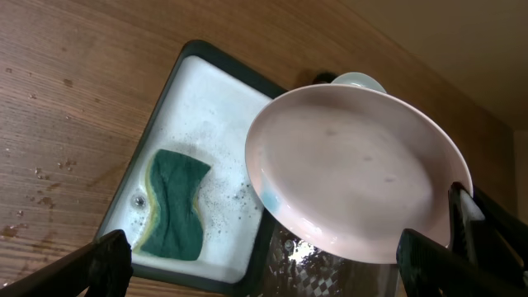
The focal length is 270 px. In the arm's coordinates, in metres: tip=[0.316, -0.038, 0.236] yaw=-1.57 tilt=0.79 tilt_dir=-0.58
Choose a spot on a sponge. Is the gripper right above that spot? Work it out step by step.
Sponge: at (176, 202)
Spot straight below the gripper: (164, 212)
Error right in the image ~ 0.011 m
Error up in the image ~ 0.011 m
Image right, in the arm's axes = (cos(yaw), sin(yaw)) = (cos(-1.57), sin(-1.57)) = (0.001, -1.000)
Image up, in the arm's axes = (-sin(yaw), cos(yaw)) = (1.000, 0.001)
Move = error right * image right + error up * image up = 0.011 * (0.001, -1.000) + 0.011 * (1.000, 0.001) = (0.011, -0.011) m
Target = tip + move = (0.316, -0.038) + (0.011, -0.011) = (0.327, -0.049) m
Length of the move = sqrt(0.011**2 + (-0.011)**2) = 0.016 m
Lined up (within 0.02 m)? 0.016 < 0.02, so yes
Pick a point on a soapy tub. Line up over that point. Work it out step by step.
Soapy tub: at (206, 98)
Spot straight below the gripper: (164, 212)
Error right in the image ~ 0.045 m
Error up in the image ~ 0.144 m
Image right, in the arm's axes = (cos(yaw), sin(yaw)) = (cos(-1.57), sin(-1.57)) = (0.001, -1.000)
Image up, in the arm's axes = (-sin(yaw), cos(yaw)) = (1.000, 0.001)
Move = error right * image right + error up * image up = 0.045 * (0.001, -1.000) + 0.144 * (1.000, 0.001) = (0.144, -0.045) m
Target = tip + move = (0.316, -0.038) + (0.144, -0.045) = (0.460, -0.083) m
Length of the move = sqrt(0.144**2 + (-0.045)**2) = 0.151 m
Lined up before the move (within 0.02 m)? 0.151 >= 0.02, so no
